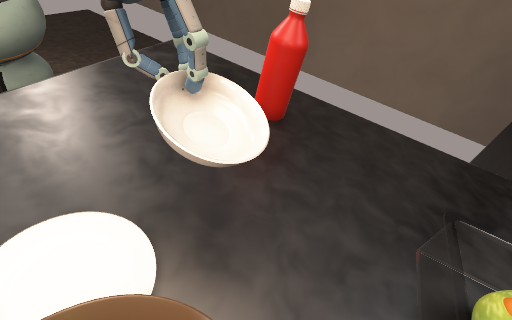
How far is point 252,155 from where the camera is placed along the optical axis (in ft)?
0.890

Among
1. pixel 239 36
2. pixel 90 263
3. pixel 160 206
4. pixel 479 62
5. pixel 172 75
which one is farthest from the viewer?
pixel 239 36

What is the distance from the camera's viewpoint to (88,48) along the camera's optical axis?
2.498 m

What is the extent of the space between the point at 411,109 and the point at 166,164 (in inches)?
125.64

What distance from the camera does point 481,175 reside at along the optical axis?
667 mm

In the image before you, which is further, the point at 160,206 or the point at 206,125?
the point at 160,206

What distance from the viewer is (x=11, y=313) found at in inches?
10.36

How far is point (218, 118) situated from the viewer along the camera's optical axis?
322 mm

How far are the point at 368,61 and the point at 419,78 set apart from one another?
0.540 metres

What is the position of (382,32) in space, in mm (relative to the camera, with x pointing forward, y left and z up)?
(2708, -1275, 1285)

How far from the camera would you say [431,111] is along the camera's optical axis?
2904mm

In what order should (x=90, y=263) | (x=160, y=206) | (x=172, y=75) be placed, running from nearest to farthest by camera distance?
(x=172, y=75) < (x=90, y=263) < (x=160, y=206)

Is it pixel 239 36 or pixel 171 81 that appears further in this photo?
pixel 239 36

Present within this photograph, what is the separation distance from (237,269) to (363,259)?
0.640ft

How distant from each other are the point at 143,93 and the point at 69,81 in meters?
0.149

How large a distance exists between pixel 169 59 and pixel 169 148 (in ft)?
1.239

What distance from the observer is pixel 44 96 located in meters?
0.518

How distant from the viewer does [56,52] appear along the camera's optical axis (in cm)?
232.1

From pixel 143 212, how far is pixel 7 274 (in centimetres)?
14.9

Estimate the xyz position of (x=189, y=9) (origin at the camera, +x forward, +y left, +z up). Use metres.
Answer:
(0.248, 0.061, 0.139)

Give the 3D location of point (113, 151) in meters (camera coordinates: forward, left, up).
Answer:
(0.454, 0.241, 0.014)

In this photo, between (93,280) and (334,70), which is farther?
(334,70)

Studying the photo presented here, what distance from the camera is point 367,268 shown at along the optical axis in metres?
0.397
